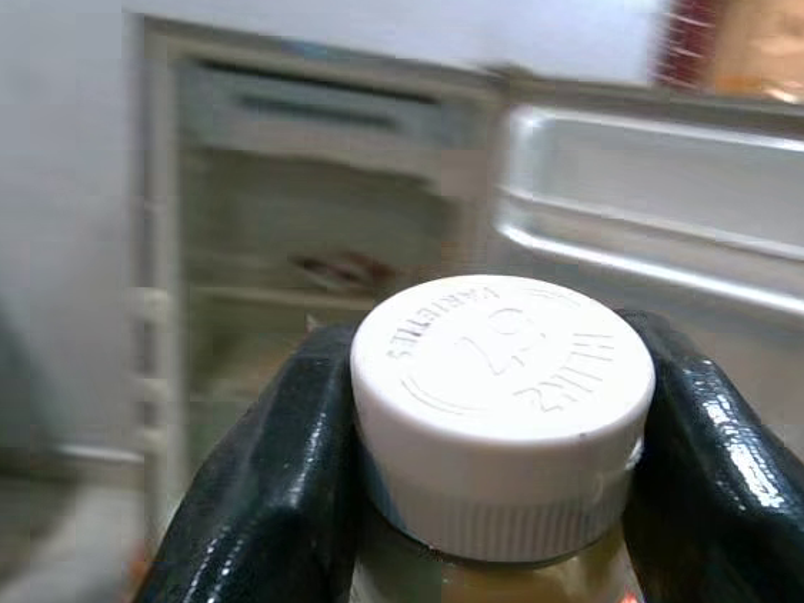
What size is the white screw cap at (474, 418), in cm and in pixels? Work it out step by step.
True size ≈ 3.2 cm
Opposite edges: (359, 418), (643, 418)
Size in pixels = 643 − 359 = 284 px
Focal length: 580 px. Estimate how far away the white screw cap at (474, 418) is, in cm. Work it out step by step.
Depth = focal length × true size ÷ size in pixels = 580 × 3.2 ÷ 284 = 6.5 cm
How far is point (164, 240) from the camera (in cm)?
74.0
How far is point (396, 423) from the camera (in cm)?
6.2
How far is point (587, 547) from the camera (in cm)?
6.9
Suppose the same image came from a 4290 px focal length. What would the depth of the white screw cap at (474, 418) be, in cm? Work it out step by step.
Depth = focal length × true size ÷ size in pixels = 4290 × 3.2 ÷ 284 = 48.3 cm
